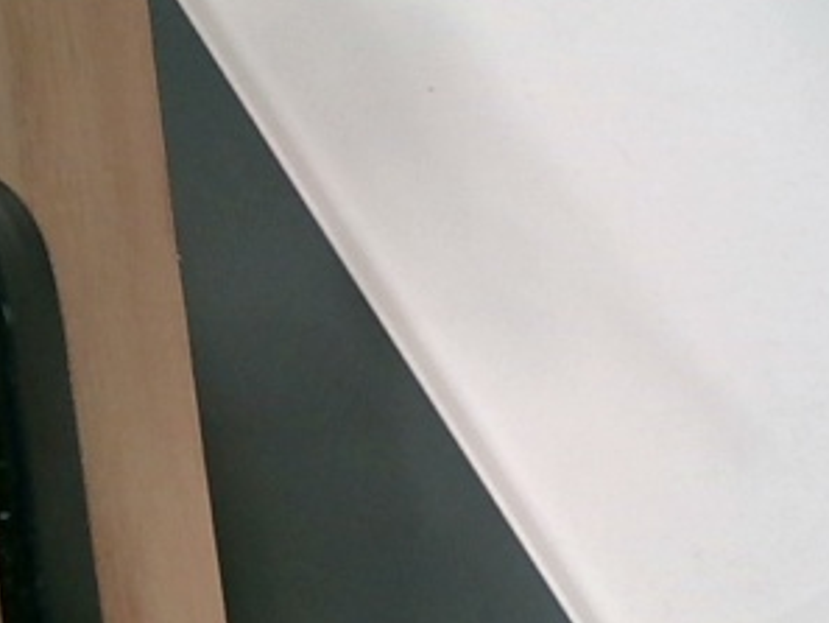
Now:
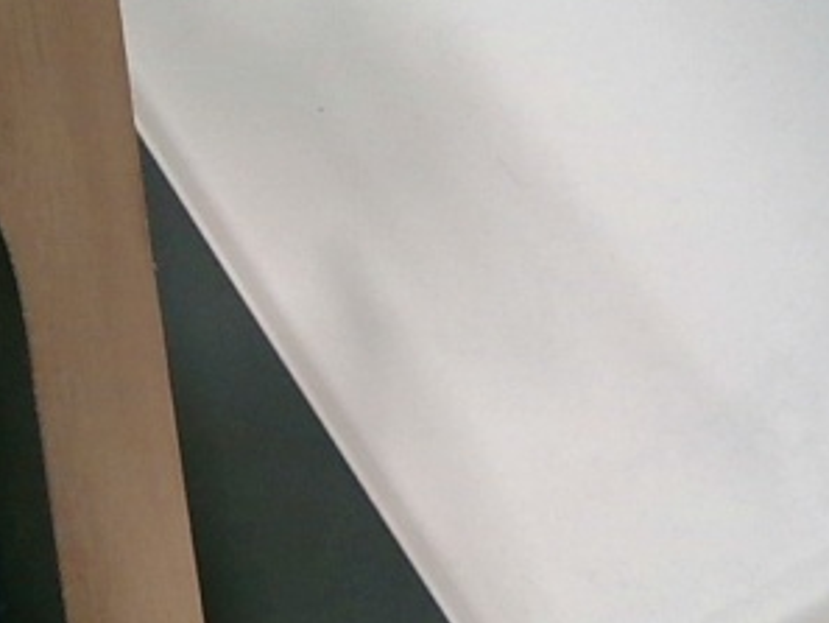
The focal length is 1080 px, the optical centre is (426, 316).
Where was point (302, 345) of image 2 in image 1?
[410, 322]
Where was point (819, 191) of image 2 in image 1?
out of view
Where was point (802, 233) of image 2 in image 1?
out of view
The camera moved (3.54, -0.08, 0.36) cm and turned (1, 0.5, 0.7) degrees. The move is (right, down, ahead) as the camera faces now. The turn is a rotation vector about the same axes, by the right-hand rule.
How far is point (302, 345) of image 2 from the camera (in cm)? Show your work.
Match in image 1: (410, 322)
Lens distortion: small
Corrected for the turn = (410, 322) rotated by (-1, -0.5, -0.7) degrees = (401, 341)
Shift in x = 401 - 302 = 99 px
Pixels from centre = 401 - 426 = -25 px
Depth = (focal length · move right - pixels from centre · move ahead) / shift = (1080 · 3.54 - (-25) · 0.36) / 99 = (3823.2 - (-9)) / 99 = 3832.2 / 99 = 38.7 cm
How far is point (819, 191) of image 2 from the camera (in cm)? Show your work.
Match in image 1: out of view, so can't triangulate
Depth ≈ 34.3 cm
